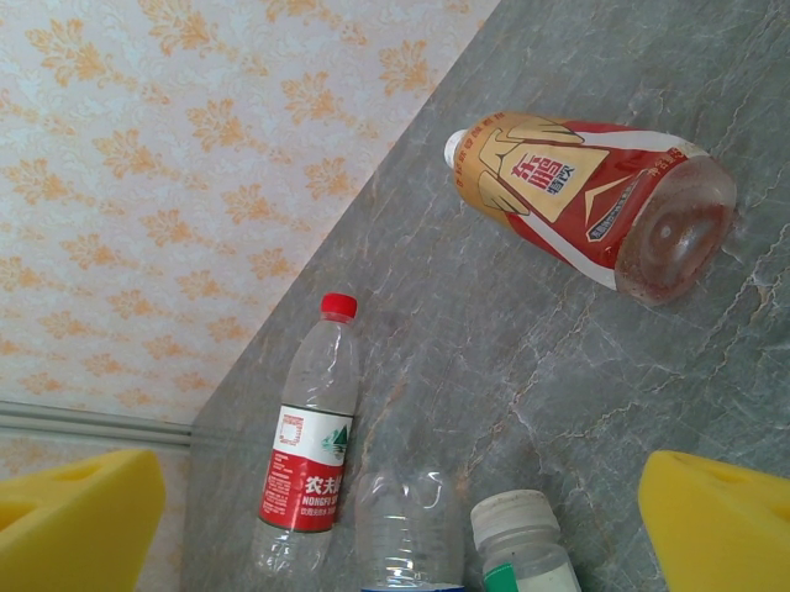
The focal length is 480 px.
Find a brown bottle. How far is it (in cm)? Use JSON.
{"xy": [632, 204], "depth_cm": 19.3}
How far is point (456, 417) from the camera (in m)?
0.323
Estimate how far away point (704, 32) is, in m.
0.256
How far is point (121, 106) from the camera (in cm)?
43.4
